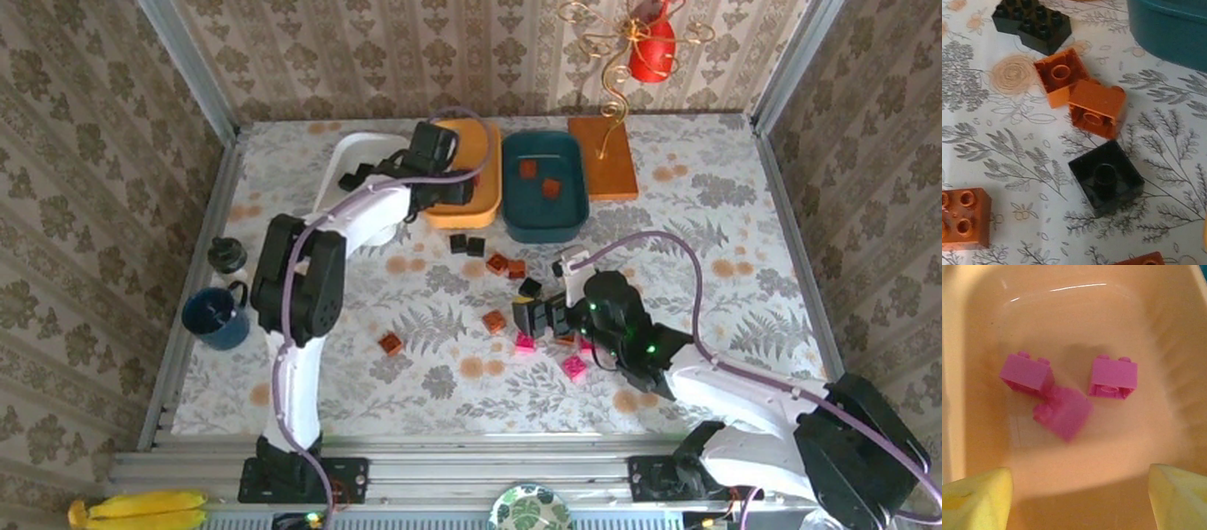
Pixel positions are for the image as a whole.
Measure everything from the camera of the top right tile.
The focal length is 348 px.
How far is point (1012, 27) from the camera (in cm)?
29.8
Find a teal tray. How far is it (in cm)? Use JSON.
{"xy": [1186, 29], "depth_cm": 20.7}
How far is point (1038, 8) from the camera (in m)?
0.285
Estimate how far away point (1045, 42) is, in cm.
26.8
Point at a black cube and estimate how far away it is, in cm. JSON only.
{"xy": [1106, 177], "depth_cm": 19.5}
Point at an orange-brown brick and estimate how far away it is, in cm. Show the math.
Pixel: (959, 217)
Endpoints: (959, 189), (959, 249)
Size in the image = 249 - 189 = 60 px
Real size ≈ 3.4 cm
Depth = focal length × real size / size in the image = 348 × 3.4 / 60 = 19.7 cm
